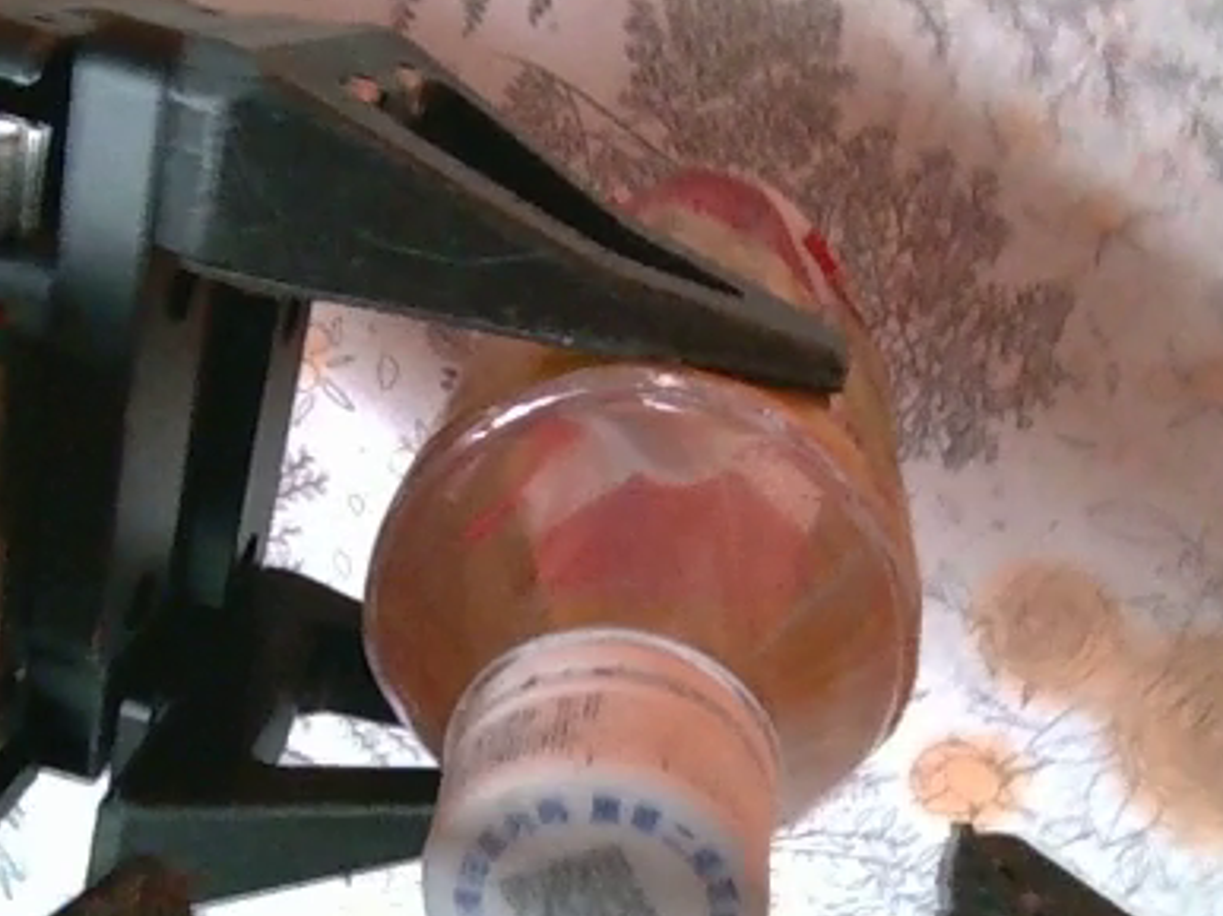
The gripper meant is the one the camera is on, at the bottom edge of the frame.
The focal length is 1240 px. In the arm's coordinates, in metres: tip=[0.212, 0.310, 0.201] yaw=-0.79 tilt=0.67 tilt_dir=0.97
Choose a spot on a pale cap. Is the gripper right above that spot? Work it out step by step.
Pale cap: at (594, 879)
Where the gripper would land: (579, 899)
Offset right in the image ~ 0.001 m
Offset up in the image ~ 0.001 m
Image right, in the arm's axes = (cos(yaw), sin(yaw)) = (cos(-0.79), sin(-0.79)) = (0.704, -0.710)
Image up, in the arm's axes = (-sin(yaw), cos(yaw)) = (0.710, 0.704)
Move = offset right * image right + offset up * image up = 0.001 * (0.704, -0.710) + 0.001 * (0.710, 0.704) = (0.001, 0.000) m
Target = tip + move = (0.212, 0.310) + (0.001, 0.000) = (0.213, 0.310) m
Length of the move = sqrt(0.001**2 + 0.000**2) = 0.001 m
Lined up (within 0.02 m)? 0.001 < 0.02, so yes
